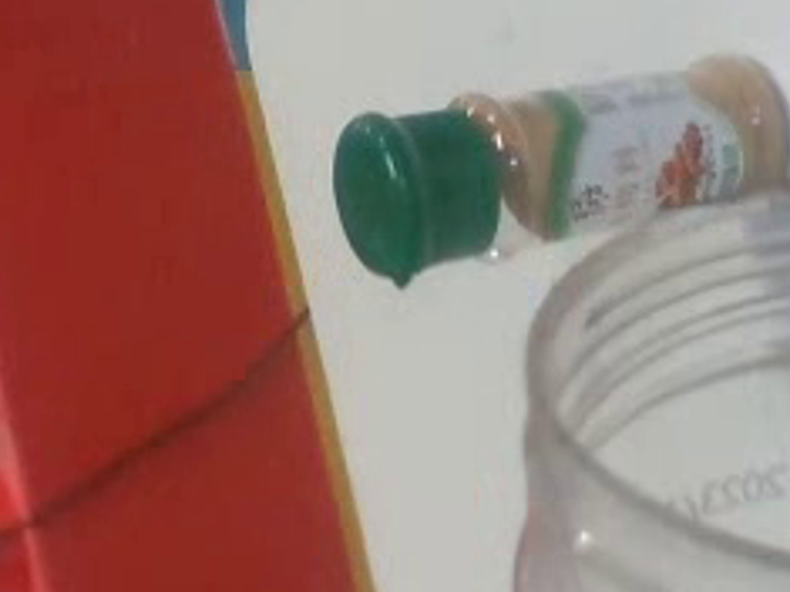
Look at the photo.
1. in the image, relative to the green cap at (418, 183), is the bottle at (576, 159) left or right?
right
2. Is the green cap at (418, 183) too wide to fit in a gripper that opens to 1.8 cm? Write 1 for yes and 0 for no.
1
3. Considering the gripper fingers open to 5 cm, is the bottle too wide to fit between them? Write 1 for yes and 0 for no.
0
